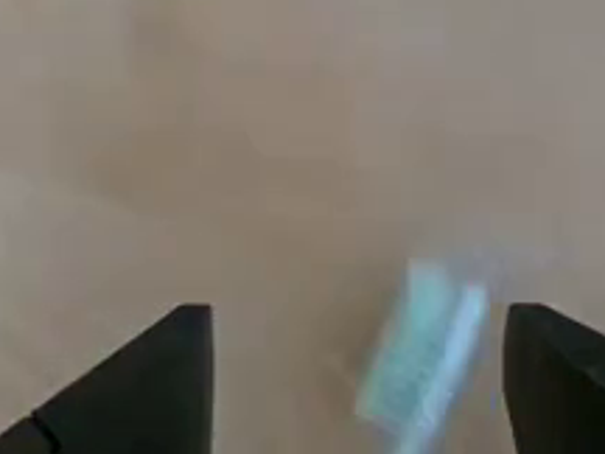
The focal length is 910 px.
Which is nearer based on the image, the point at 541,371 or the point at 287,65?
the point at 541,371

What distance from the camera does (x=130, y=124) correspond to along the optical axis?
0.556 ft

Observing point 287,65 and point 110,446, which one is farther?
point 287,65

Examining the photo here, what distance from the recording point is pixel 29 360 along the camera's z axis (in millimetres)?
170

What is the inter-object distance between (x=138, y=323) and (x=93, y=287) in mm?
11

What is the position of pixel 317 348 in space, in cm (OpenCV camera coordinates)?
(0.3, 2.3, 17.8)

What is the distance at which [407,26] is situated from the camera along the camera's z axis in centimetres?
17.5

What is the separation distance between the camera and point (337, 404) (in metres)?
0.179

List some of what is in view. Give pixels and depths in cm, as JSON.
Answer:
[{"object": "green toothbrush", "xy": [421, 362], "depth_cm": 18.0}]

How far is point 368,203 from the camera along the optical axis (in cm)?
17.7

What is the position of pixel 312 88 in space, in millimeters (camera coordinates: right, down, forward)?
(2, -27, 174)

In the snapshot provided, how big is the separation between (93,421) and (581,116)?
0.443 ft

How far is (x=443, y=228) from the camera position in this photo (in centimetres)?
17.9

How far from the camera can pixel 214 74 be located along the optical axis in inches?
6.72

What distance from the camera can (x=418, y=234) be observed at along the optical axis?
0.179 metres

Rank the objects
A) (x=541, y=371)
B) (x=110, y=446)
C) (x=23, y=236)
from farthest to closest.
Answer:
(x=23, y=236) → (x=541, y=371) → (x=110, y=446)
